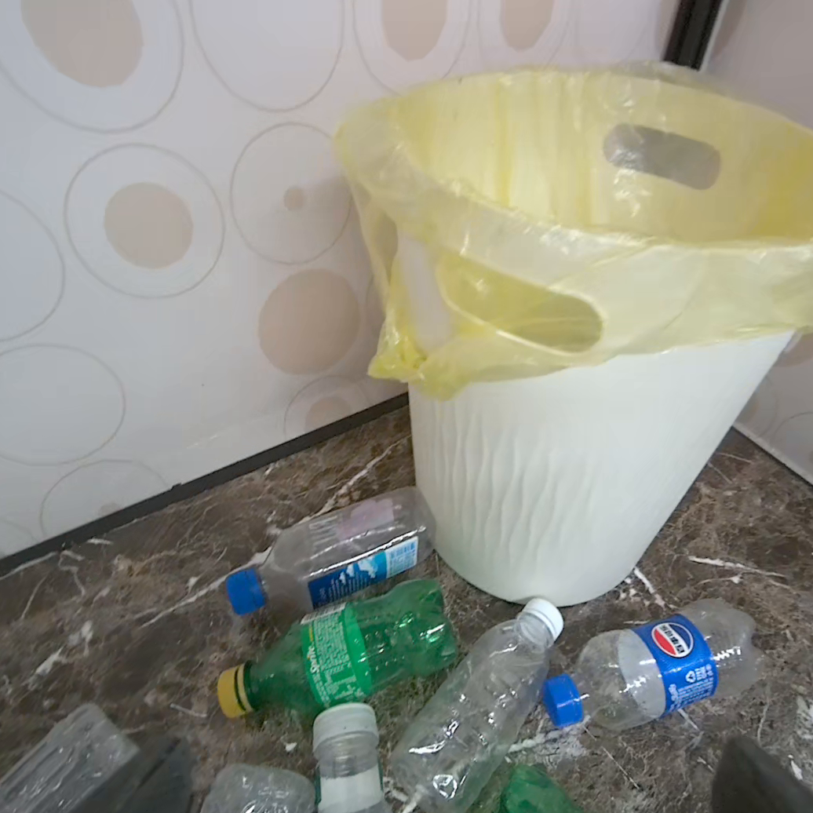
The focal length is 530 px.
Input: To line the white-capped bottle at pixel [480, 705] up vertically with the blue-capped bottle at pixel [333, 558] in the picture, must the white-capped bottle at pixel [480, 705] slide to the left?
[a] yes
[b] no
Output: [a] yes
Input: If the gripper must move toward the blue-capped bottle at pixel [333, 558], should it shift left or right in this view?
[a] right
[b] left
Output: [b] left
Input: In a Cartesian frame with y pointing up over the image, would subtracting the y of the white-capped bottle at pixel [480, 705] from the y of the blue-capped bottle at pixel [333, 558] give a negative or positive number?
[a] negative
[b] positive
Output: [b] positive
